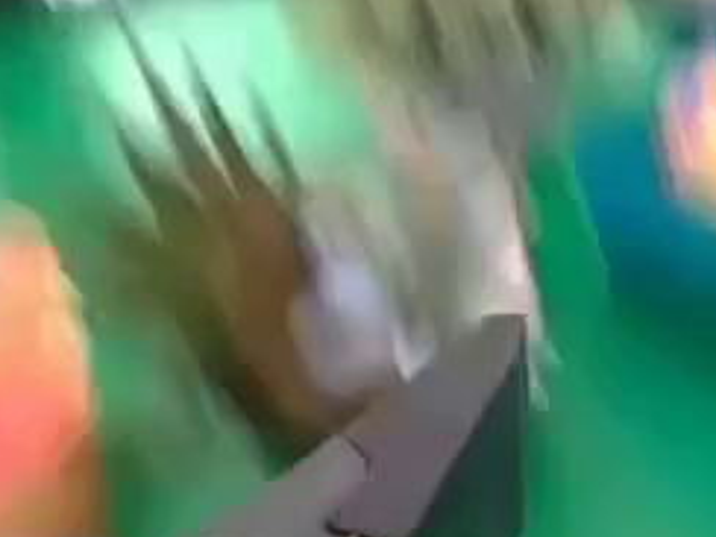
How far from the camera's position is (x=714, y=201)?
0.999ft

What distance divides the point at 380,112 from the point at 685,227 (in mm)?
172

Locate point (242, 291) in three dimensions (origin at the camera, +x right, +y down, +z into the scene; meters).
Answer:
(-0.026, 0.005, 0.239)

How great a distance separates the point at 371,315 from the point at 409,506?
162 millimetres

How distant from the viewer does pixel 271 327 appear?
0.790ft

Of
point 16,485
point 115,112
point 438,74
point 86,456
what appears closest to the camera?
point 16,485

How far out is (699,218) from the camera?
0.28 metres

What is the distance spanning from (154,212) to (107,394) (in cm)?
10.9

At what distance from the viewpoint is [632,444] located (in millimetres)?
282

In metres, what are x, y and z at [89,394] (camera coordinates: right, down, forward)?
(-0.085, 0.041, 0.345)

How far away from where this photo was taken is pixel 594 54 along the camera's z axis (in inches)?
18.76

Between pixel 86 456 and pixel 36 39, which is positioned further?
pixel 36 39

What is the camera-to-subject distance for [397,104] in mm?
410

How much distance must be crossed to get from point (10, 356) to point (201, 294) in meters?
0.14

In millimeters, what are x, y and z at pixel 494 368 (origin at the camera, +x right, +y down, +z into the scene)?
(13, 9, 90)

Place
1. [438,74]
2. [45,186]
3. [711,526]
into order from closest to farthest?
1. [711,526]
2. [438,74]
3. [45,186]

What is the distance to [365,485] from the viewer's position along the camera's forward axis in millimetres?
70

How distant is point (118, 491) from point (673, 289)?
18.7cm

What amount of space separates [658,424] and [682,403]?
0.01m

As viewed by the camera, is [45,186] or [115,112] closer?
[45,186]

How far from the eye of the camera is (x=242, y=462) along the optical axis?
0.31 metres

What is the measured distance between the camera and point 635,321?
32.1 cm

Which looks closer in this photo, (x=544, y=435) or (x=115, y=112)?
(x=544, y=435)
